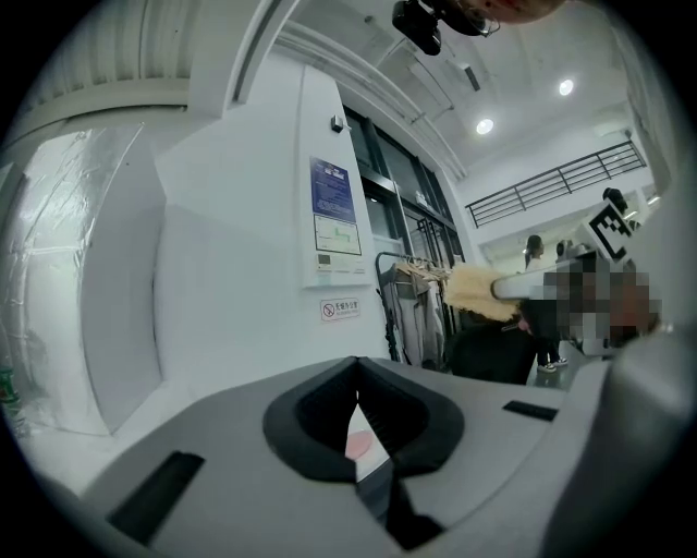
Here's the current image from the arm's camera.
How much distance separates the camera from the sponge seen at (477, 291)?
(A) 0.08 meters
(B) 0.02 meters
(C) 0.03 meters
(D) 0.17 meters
D
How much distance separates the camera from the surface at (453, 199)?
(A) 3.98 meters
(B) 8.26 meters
A
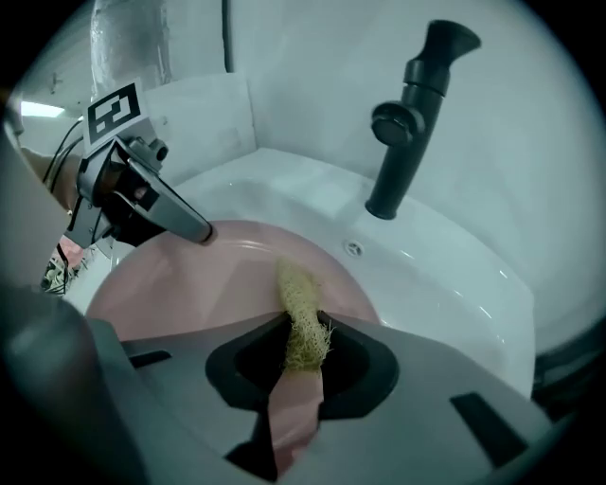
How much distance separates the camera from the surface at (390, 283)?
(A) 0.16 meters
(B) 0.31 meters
A
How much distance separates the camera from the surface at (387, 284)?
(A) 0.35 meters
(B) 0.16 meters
B
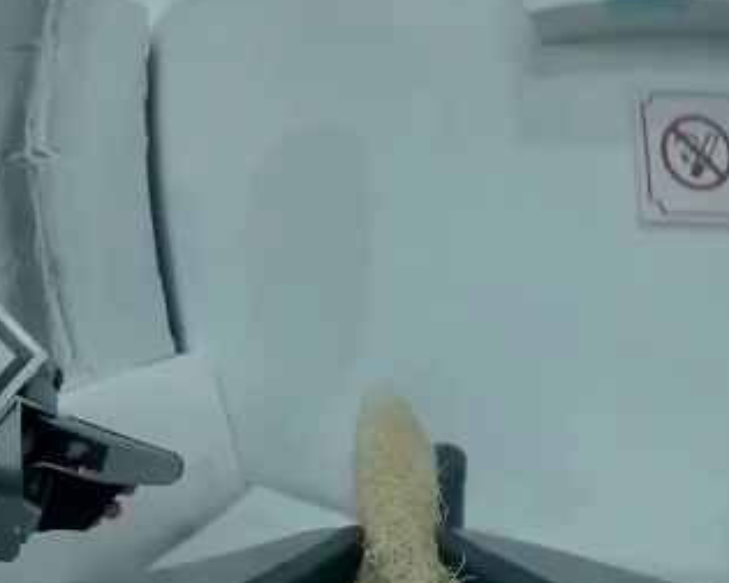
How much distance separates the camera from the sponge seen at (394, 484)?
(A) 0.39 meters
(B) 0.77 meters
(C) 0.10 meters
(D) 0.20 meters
C
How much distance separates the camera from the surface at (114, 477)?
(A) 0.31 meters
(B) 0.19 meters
B
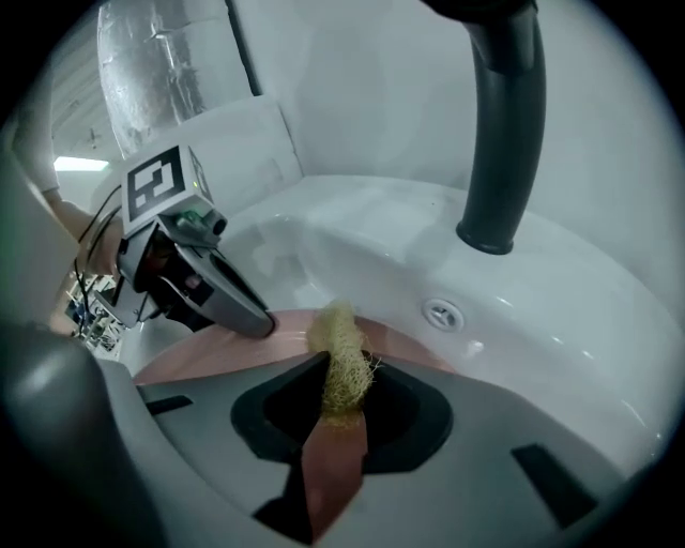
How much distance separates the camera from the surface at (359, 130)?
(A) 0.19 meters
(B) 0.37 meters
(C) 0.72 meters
A
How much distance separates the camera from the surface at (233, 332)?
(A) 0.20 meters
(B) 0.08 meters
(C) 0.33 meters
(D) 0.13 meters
D
